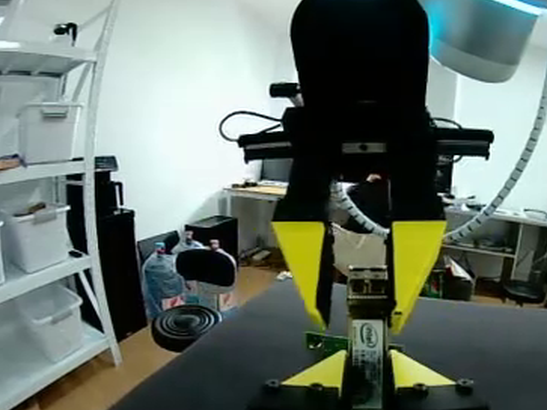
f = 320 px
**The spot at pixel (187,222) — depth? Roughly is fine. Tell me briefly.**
Roughly 2.6 meters.

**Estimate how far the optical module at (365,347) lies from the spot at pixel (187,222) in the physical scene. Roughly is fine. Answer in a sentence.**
The distance is about 2.6 meters.

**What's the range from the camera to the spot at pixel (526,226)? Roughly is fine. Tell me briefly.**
Somewhere near 2.0 meters.

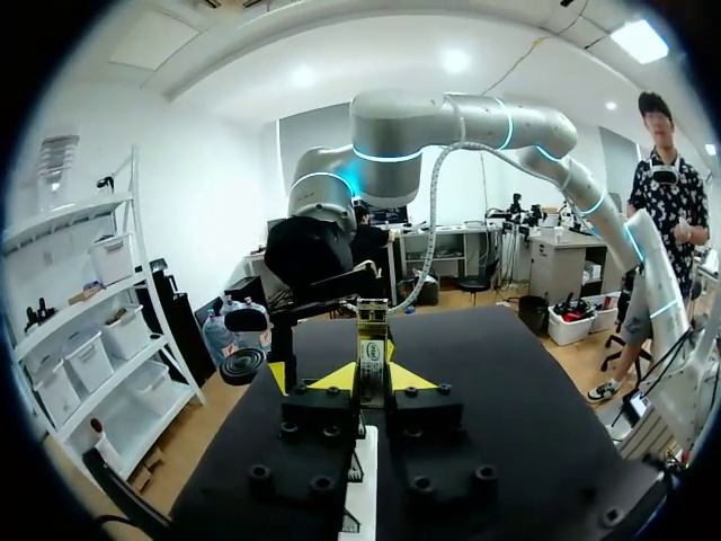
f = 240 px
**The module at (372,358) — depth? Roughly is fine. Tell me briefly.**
Roughly 0.1 meters.

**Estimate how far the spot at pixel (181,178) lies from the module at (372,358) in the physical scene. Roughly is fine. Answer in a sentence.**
The distance is about 2.6 meters.

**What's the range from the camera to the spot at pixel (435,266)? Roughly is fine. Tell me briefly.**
Somewhere near 2.9 meters.

